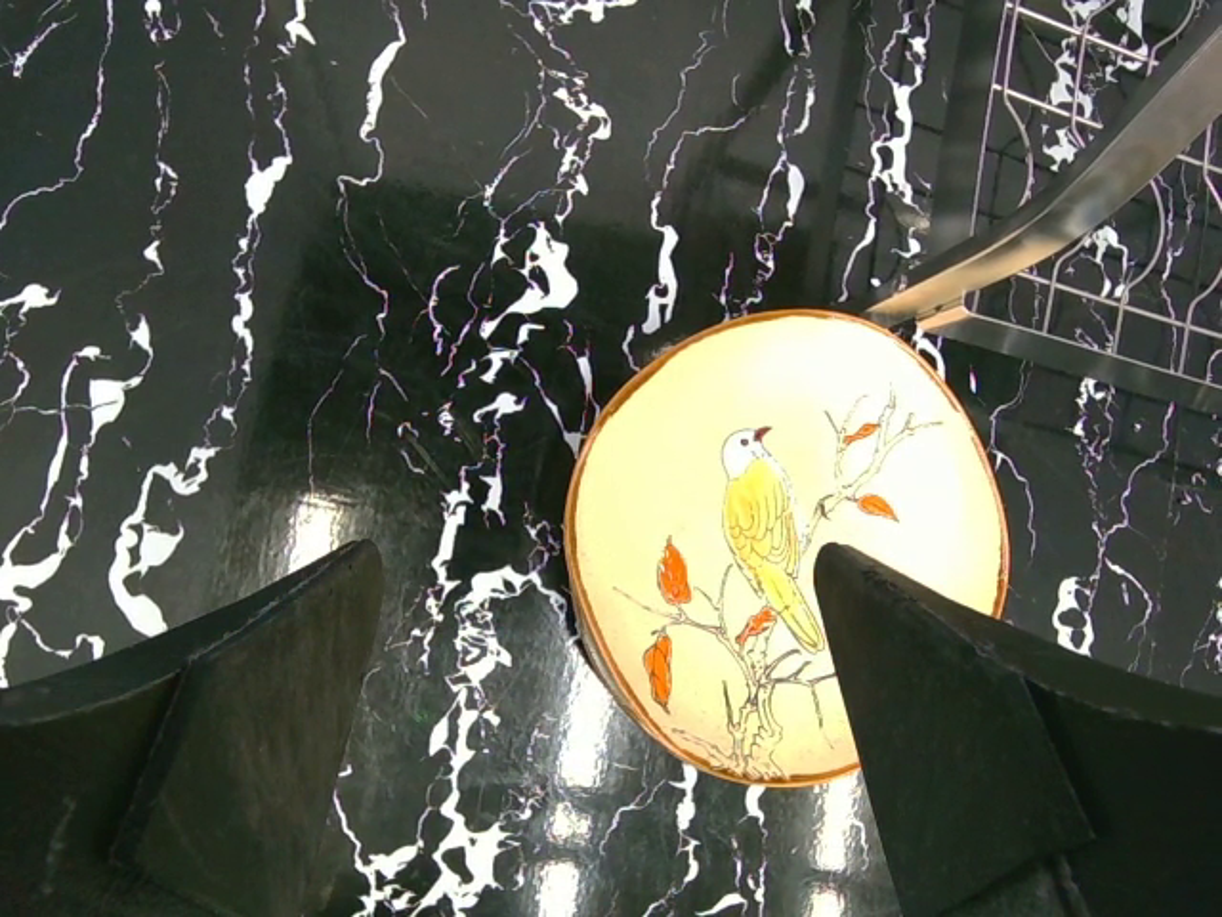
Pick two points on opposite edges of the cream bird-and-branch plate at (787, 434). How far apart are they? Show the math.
Physical size ≈ 19.8 cm
Edge pixels: (621, 703), (932, 371)
Apparent size = √((932 - 621)² + (703 - 371)²) = 455 px
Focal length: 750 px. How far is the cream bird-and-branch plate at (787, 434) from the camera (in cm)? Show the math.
Distance from the camera = focal length · physical size / apparent size = 750 · 19.8 / 455 = 32.6 cm
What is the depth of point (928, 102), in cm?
38.1
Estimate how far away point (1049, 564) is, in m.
0.381
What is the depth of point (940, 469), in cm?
33.9
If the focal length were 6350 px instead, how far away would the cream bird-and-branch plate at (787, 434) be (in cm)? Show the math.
Distance from the camera = focal length · physical size / apparent size = 6350 · 19.8 / 455 = 276.3 cm
